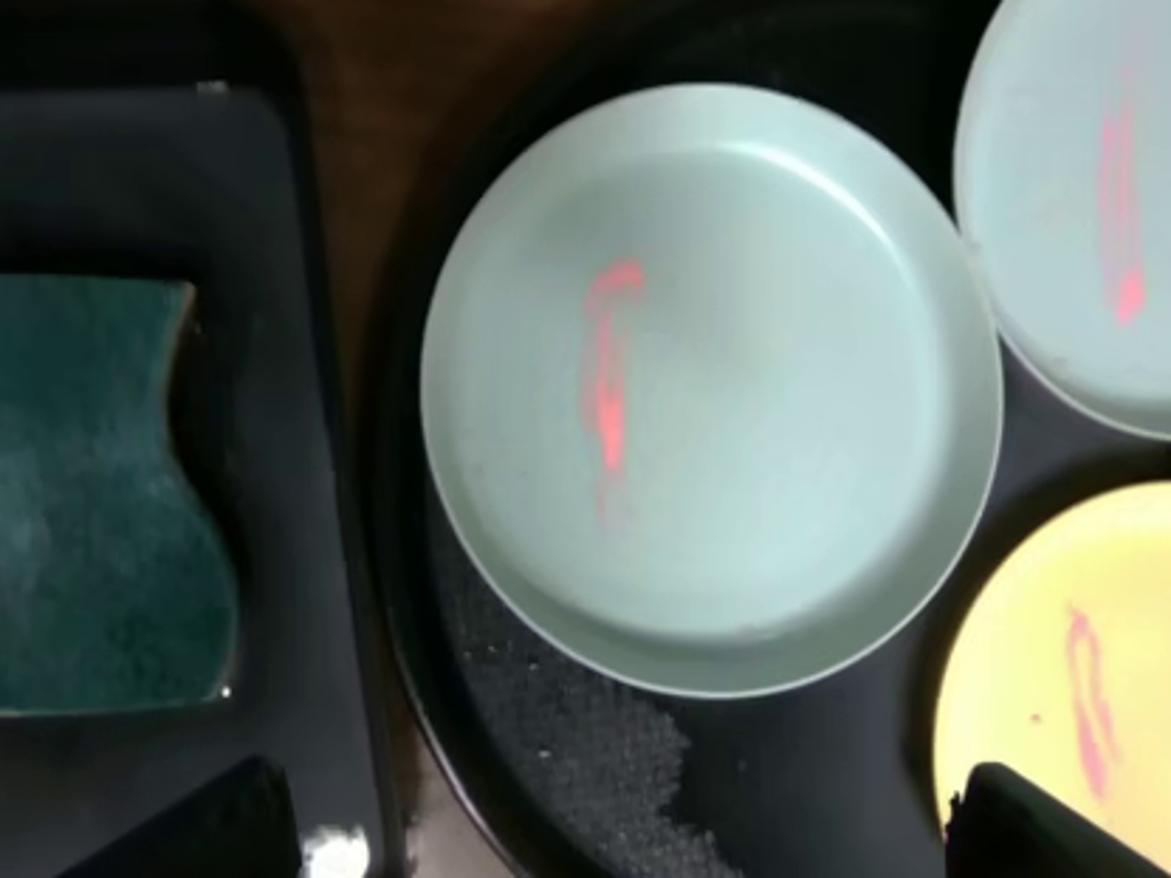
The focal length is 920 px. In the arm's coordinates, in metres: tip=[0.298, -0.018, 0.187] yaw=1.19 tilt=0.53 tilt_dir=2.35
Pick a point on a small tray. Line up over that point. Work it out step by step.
Small tray: pixel (709, 825)
Where the gripper would land: (477, 609)
Offset right in the picture ≈ 0.076 m
Offset up in the picture ≈ -0.072 m
Picture right, in the arm's axes = (cos(yaw), sin(yaw)) = (cos(1.19), sin(1.19)) = (0.372, 0.928)
Picture up, in the arm's axes = (-sin(yaw), cos(yaw)) = (-0.928, 0.372)
Move = offset right · picture right + offset up · picture up = 0.076 · (0.372, 0.928) + (-0.072) · (-0.928, 0.372) = (0.095, 0.044) m
Goal = tip + move = (0.298, -0.018) + (0.095, 0.044) = (0.393, 0.026) m
Distance to move = √(0.095² + 0.044²) = 0.105 m
Lined up before moving (within 0.02 m)? 0.105 ≥ 0.02, so no
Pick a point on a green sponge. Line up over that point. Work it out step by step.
Green sponge: pixel (32, 354)
Where the gripper would land: (477, 609)
Offset right in the picture ≈ -0.115 m
Offset up in the picture ≈ 0.068 m
Picture right, in the arm's axes = (cos(yaw), sin(yaw)) = (cos(1.19), sin(1.19)) = (0.372, 0.928)
Picture up, in the arm's axes = (-sin(yaw), cos(yaw)) = (-0.928, 0.372)
Move = offset right · picture right + offset up · picture up = -0.115 · (0.372, 0.928) + 0.068 · (-0.928, 0.372) = (-0.106, -0.081) m
Goal = tip + move = (0.298, -0.018) + (-0.106, -0.081) = (0.192, -0.099) m
Distance to move = √((-0.106)² + (-0.081)²) = 0.133 m
Lined up before moving (within 0.02 m)? 0.133 ≥ 0.02, so no
